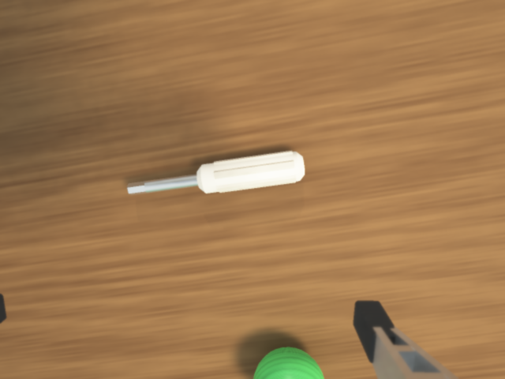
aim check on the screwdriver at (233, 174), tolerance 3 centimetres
Yes
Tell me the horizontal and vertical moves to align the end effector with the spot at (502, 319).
17.2 centimetres to the right, 7.5 centimetres down
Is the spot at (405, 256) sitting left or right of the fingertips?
Right
